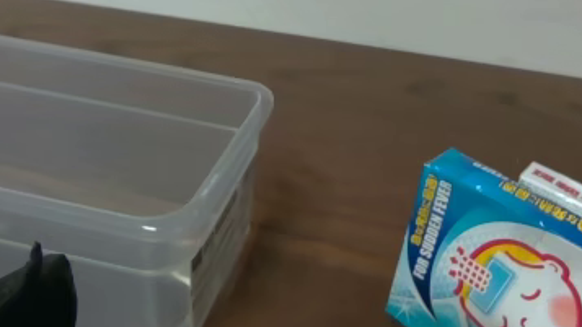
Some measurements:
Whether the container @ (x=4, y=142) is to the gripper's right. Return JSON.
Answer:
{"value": false}
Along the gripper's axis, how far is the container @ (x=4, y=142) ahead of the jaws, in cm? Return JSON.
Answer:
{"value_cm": 24.6}
